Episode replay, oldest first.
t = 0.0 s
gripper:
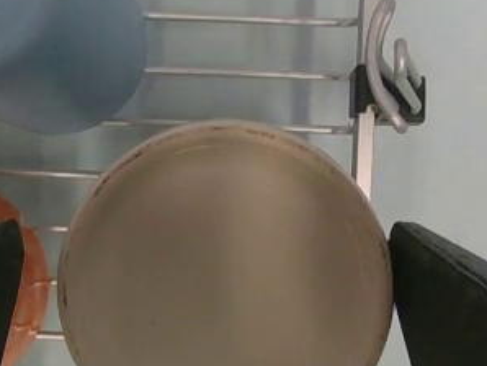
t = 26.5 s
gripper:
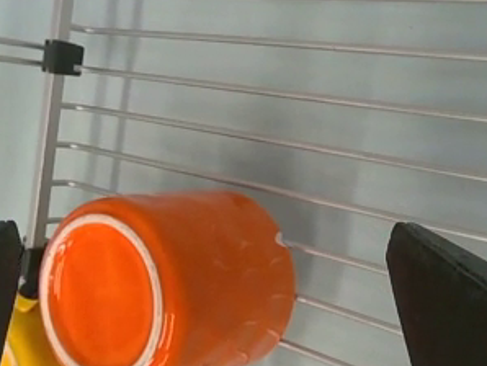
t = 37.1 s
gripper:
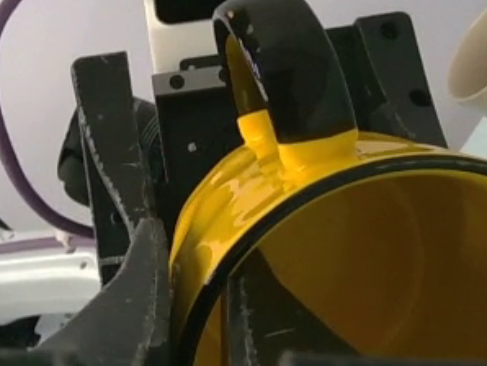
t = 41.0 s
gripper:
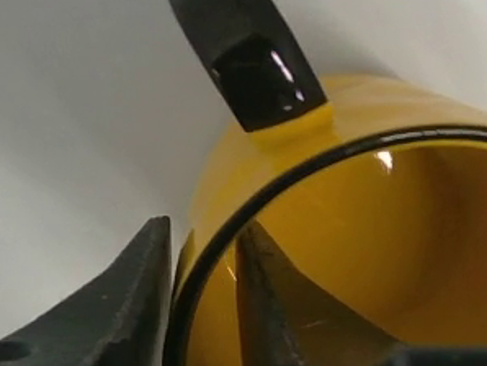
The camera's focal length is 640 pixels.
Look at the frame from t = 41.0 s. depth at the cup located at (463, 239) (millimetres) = 176
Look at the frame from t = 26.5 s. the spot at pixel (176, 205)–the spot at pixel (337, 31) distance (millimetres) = 134
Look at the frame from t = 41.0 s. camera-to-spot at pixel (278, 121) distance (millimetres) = 117
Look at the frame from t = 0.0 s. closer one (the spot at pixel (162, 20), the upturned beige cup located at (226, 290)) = upturned beige cup located at (226, 290)
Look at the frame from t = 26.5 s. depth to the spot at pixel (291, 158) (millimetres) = 352
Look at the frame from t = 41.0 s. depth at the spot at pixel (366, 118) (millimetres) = 121
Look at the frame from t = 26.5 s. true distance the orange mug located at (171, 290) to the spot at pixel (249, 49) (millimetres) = 175
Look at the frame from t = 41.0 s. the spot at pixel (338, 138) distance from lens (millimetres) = 109
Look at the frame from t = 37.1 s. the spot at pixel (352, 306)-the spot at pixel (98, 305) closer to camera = spot at pixel (98, 305)
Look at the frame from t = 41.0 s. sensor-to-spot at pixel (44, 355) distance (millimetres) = 73
